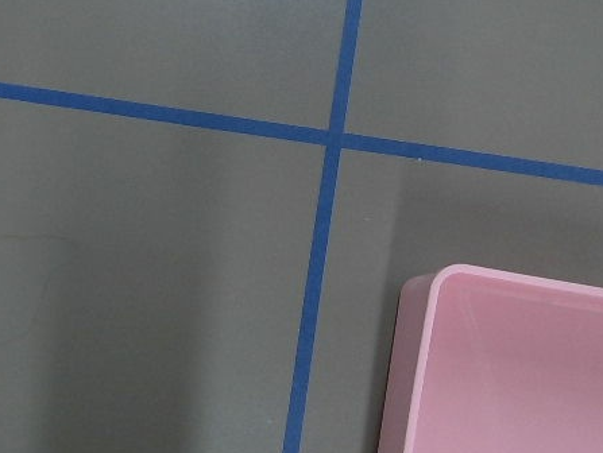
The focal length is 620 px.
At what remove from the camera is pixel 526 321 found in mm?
408

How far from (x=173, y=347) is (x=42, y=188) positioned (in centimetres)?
13.3

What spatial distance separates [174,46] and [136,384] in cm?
22.0

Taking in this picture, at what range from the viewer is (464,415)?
40.4 centimetres

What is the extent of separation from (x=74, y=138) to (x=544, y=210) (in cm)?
30.9

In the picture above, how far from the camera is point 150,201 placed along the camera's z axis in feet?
1.309

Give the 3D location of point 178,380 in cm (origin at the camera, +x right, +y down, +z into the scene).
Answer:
(-7.8, 9.7, 39.6)

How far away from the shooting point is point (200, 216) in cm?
40.1

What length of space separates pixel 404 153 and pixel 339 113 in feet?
0.162

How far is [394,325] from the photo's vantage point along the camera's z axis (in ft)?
1.329

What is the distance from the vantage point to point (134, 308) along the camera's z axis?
0.396 m

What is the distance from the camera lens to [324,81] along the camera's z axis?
408 mm

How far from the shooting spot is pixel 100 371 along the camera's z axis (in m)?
0.394

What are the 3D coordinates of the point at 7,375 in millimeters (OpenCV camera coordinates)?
(-185, 94, 390)

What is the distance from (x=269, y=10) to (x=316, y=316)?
0.204 meters

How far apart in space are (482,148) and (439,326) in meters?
0.119

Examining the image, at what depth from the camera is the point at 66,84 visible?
1.305 ft

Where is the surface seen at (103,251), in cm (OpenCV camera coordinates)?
(-12.7, 1.6, 39.6)
